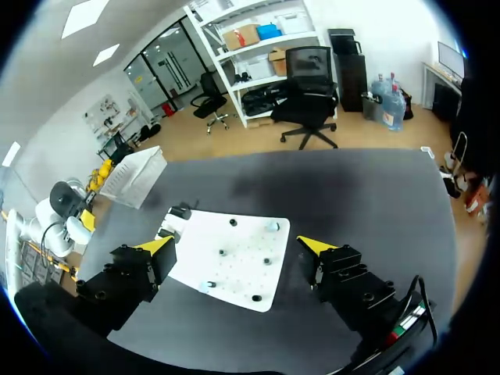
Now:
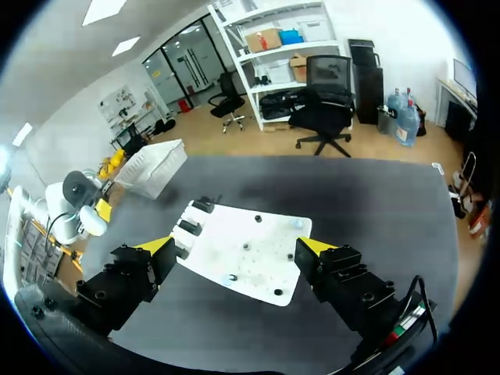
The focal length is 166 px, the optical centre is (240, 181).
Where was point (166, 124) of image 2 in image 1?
[151, 130]
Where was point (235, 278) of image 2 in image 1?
[213, 285]
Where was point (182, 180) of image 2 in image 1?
[162, 187]
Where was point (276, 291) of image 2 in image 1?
[254, 297]
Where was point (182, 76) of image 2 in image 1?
[164, 79]
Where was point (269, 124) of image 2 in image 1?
[252, 120]
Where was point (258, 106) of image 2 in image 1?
[241, 103]
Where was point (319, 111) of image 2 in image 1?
[301, 103]
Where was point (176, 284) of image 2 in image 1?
[162, 293]
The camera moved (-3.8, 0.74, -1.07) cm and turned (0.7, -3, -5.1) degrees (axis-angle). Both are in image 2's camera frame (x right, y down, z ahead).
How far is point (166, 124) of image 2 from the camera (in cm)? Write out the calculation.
Same point in image 1: (151, 130)
Lens distortion: too large to triangulate
Depth ≈ 382.7 cm
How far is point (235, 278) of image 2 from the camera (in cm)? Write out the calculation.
Same point in image 1: (213, 285)
Lens distortion: too large to triangulate
Depth ≈ 23.8 cm
